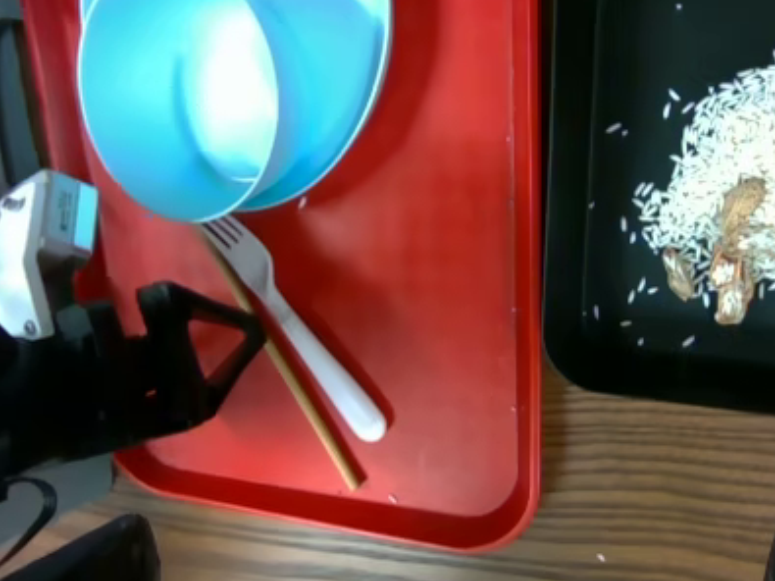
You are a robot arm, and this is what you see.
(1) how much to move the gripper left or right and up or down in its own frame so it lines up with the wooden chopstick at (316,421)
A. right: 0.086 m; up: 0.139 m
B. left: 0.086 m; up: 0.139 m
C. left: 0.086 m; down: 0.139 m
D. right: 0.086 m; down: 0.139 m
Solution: C.
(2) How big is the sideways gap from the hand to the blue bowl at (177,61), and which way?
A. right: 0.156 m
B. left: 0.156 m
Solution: B.
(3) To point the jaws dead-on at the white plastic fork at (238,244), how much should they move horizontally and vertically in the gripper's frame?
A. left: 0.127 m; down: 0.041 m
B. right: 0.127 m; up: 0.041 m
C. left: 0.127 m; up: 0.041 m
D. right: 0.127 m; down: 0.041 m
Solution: A.
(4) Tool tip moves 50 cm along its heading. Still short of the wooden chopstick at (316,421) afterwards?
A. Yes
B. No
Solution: B.
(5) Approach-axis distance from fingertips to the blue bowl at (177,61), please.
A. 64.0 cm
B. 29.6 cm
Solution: B.
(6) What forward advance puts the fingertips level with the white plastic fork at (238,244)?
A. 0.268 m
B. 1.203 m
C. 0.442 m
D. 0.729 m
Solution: A.
